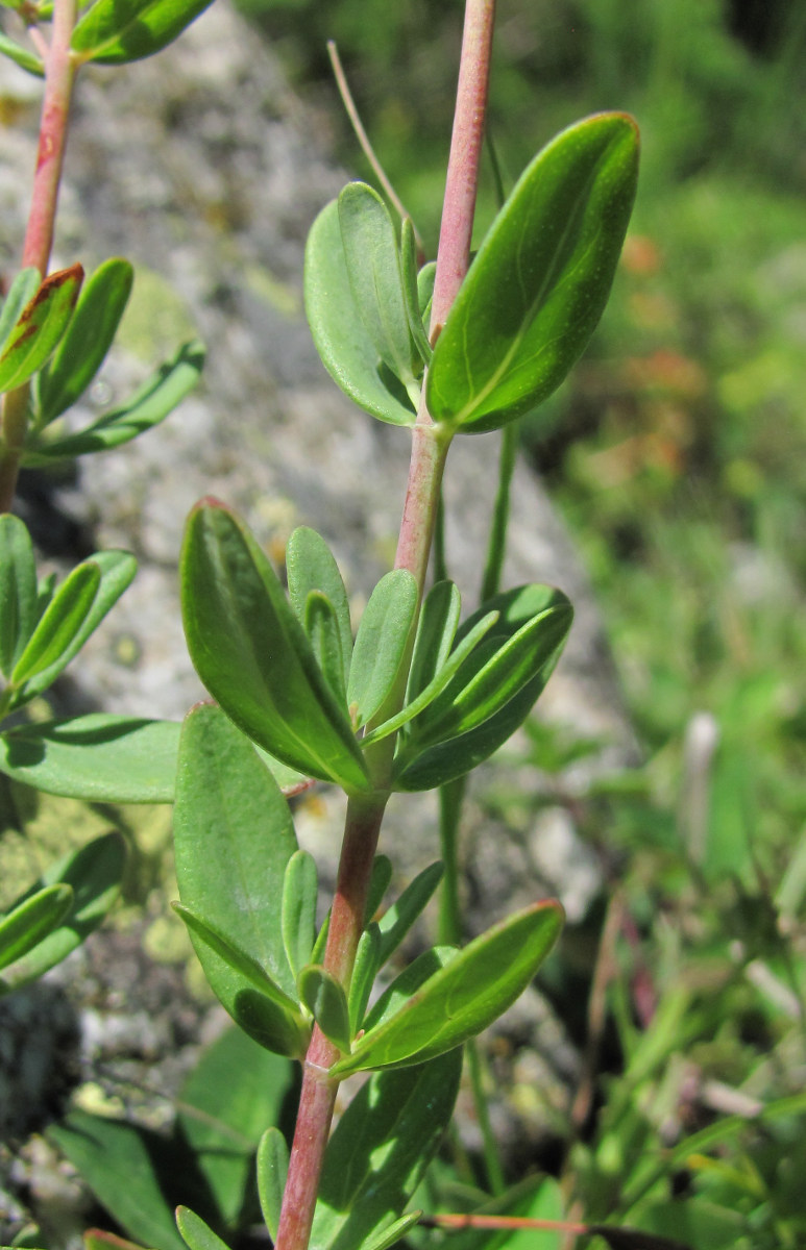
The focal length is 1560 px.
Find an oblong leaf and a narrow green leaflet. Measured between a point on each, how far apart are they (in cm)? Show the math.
Oblong leaf: pixel (537, 277), depth ≈ 9.1 cm
Narrow green leaflet: pixel (235, 868), depth ≈ 10.2 cm
Gap across the image ≈ 4.1 cm
Depth gap = 10.2 - 9.1 = 1.1 cm
Distance = √(gap across the image² + depth gap²) = √(4.1² + 1.1²) = 4.2 cm
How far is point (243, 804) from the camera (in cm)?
10.2
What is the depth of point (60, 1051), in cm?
13.0
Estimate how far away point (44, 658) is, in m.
0.111
